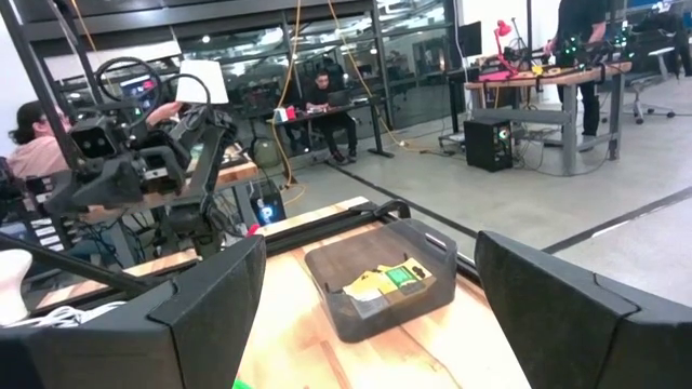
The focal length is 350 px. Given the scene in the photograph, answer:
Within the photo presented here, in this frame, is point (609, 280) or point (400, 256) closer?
point (609, 280)

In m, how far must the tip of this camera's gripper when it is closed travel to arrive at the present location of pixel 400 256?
0.466

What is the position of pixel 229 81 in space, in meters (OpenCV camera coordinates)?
(-1.405, -1.350, 4.300)

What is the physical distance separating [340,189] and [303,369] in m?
3.178

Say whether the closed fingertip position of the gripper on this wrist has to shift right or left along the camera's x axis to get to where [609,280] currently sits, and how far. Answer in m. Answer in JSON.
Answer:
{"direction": "right", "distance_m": 0.044}

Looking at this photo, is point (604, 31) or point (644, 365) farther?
point (604, 31)

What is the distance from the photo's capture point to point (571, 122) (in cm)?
275.5

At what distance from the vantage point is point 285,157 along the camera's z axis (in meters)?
4.230

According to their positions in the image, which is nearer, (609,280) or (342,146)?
(609,280)

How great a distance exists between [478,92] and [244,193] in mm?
2643

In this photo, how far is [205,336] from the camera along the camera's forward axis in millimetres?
69

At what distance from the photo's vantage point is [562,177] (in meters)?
2.791

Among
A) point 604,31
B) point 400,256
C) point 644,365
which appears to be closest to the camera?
point 644,365

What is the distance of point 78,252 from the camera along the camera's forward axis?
1.566 metres

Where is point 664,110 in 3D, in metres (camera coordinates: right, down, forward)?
(3.521, -0.883, 3.808)

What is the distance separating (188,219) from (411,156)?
12.703 ft

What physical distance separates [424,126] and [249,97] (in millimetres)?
2465

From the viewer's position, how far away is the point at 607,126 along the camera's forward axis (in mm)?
3421

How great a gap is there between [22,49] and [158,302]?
1875 millimetres

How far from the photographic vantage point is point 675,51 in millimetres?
3692

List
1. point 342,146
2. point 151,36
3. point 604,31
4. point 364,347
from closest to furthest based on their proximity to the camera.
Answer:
point 364,347
point 604,31
point 151,36
point 342,146

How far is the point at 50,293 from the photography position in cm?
72.6

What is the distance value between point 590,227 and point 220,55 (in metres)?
4.119

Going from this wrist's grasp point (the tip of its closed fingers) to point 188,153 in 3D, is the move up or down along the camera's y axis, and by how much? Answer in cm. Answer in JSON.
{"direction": "up", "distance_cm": 8.5}

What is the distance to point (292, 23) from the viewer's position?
4.377 meters

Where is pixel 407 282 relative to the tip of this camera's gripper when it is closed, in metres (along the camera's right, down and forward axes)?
(0.074, 0.104, 0.361)

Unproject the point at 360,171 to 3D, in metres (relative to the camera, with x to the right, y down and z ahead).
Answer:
(0.193, -0.234, 4.107)
